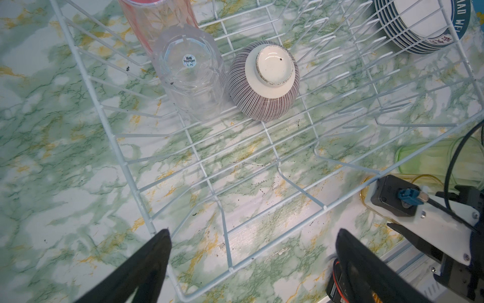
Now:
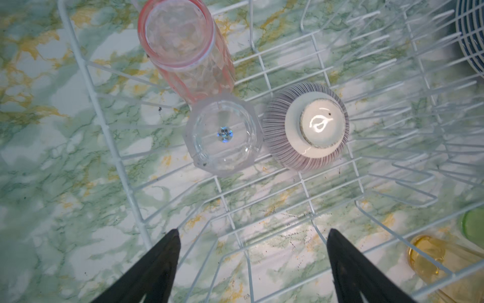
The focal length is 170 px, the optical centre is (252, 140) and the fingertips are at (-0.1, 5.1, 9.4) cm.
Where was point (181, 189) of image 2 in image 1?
[152, 147]
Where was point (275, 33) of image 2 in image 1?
[235, 6]
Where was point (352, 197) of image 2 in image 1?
[311, 145]
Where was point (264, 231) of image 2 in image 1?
[236, 181]
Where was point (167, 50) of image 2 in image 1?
out of view
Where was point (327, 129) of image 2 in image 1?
[278, 67]
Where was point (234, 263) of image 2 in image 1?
[208, 214]
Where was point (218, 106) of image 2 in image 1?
[183, 38]
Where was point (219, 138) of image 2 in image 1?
[184, 63]
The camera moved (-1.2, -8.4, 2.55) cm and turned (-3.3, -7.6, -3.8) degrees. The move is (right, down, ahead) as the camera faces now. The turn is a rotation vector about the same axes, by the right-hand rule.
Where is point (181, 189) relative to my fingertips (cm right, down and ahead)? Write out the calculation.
Same point in image 1: (152, 147)
Lens distortion: small
Corrected for the turn = (152, 147) rotated by (3.3, 7.6, 3.8) degrees = (180, 132)
Parallax in y = 132 − 189 = -57 px
Pixels from centre = 132 − 140 = -8 px
Depth = (focal length × move down − pixels from centre × move ahead) ÷ parallax = (170 × (-8.4) − (-8) × 2.55) ÷ (-57) = (-1428 − (-20.4)) ÷ (-57) = -1407.6 ÷ (-57) = 24.7 cm
Right of the camera ≈ -10.3 cm
Down from the camera ≈ 6.7 cm
From the fingertips = (right, down, depth) − fingertips = (-10.3, 6.7, 24.7) − (-0.1, 5.1, 9.4) = (-10.2, 1.6, 15.3) cm
Is that point where the fingertips would close? no
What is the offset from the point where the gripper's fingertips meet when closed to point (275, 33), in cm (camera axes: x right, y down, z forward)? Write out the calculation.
Same point in image 1: (235, 6)
Lens distortion: small, but non-square pixels can throw off triangulation
Estimated depth ≈ 26.0 cm
Right of the camera ≈ 3.4 cm
Down from the camera ≈ -15.2 cm
From the fingertips = (right, down, depth) − fingertips = (3.4, -15.2, 26.0) − (-0.1, 5.1, 9.4) = (3.5, -20.3, 16.6) cm
Is that point where the fingertips would close? no
